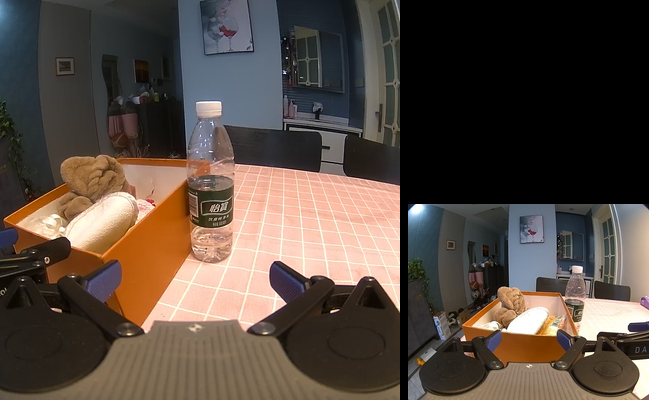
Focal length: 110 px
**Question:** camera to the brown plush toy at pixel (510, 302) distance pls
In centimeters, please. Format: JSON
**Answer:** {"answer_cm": 25}

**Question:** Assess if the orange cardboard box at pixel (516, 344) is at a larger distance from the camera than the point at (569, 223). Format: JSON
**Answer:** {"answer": false}

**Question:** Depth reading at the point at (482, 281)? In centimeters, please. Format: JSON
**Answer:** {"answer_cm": 271}

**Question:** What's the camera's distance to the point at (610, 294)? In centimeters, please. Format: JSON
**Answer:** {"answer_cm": 80}

